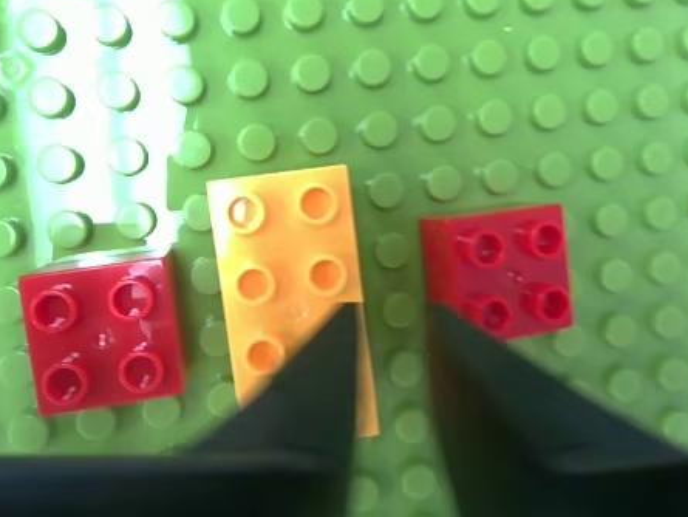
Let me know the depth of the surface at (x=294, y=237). It's about 5.1 in away.
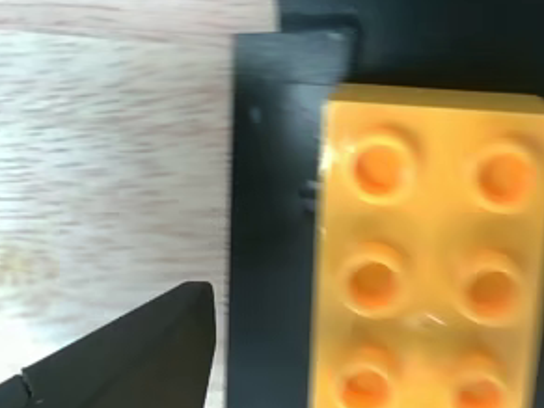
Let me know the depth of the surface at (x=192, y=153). It's about 5.2 in away.
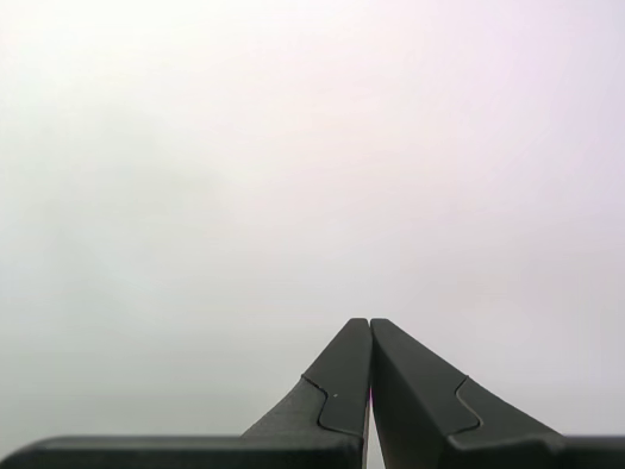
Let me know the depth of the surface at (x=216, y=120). It's about 33.4 in away.
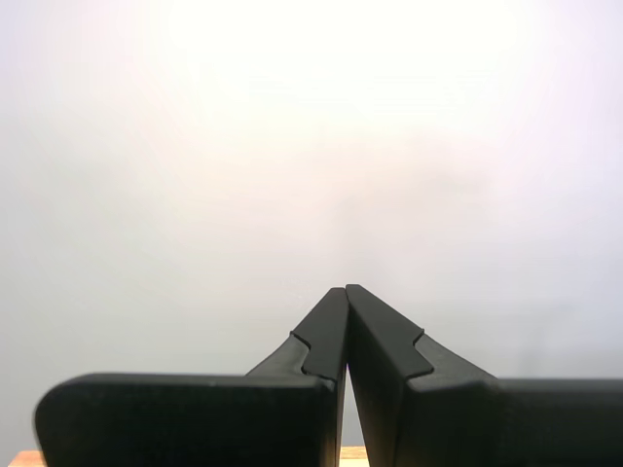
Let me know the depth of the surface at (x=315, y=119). It's about 33.0 in away.
